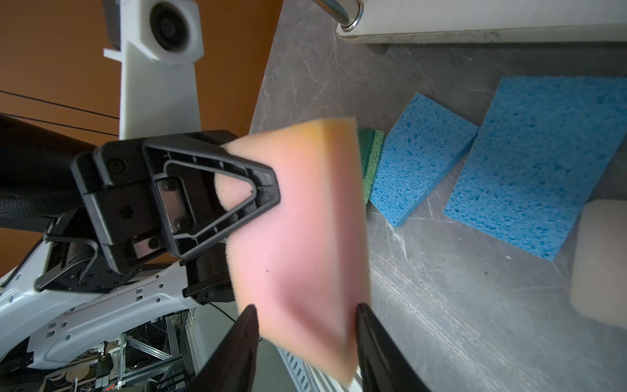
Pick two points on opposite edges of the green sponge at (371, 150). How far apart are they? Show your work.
Physical size ≈ 6.7 cm
Endpoints: (371, 128), (371, 188)
Size in pixels = 188 − 128 = 60 px
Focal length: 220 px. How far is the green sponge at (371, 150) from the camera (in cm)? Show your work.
Depth = focal length × physical size ÷ size in pixels = 220 × 6.7 ÷ 60 = 24.6 cm
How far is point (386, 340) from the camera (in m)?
0.071
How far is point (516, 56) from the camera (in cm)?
19.2
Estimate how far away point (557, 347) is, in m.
0.162
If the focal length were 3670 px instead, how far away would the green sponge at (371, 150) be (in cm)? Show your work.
Depth = focal length × physical size ÷ size in pixels = 3670 × 6.7 ÷ 60 = 409.8 cm
